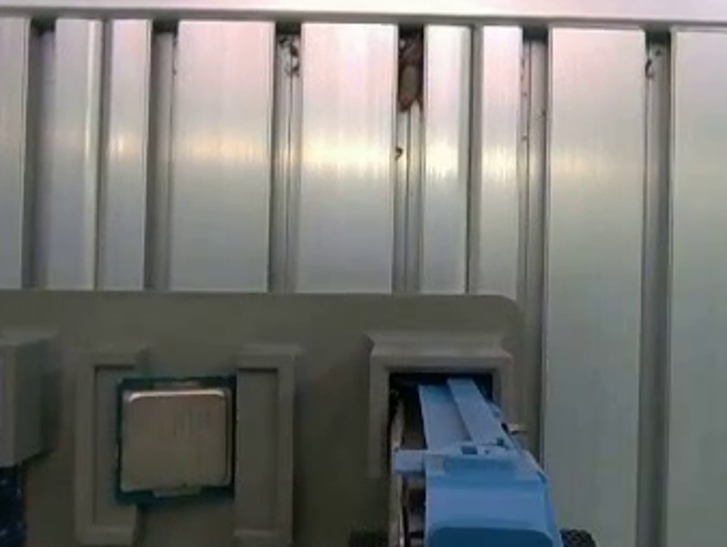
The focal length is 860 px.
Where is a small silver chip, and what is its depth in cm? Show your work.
Pixel: (173, 429)
Opposite edges: (121, 441), (231, 441)
Apparent size = 231 - 121 = 110 px
Real size ≈ 3.2 cm
Distance = focal length × real size / apparent size = 860 × 3.2 / 110 = 25.0 cm
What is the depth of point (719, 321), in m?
0.27
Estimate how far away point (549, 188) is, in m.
0.27
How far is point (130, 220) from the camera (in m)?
0.27
